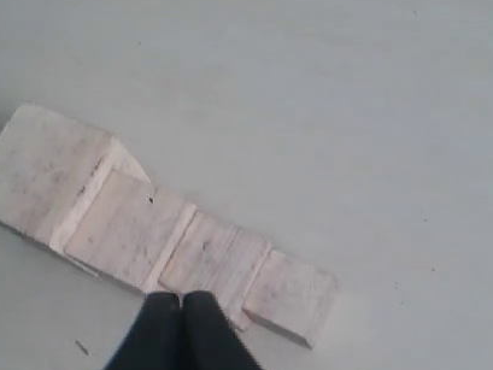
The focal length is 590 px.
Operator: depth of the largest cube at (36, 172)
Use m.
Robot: The depth is 0.369 meters.
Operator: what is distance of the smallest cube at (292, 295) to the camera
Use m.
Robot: I'd say 0.334 meters.
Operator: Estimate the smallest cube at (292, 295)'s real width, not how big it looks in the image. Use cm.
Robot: 4.6 centimeters or so.
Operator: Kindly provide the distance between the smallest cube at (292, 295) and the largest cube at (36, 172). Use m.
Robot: approx 0.170 meters
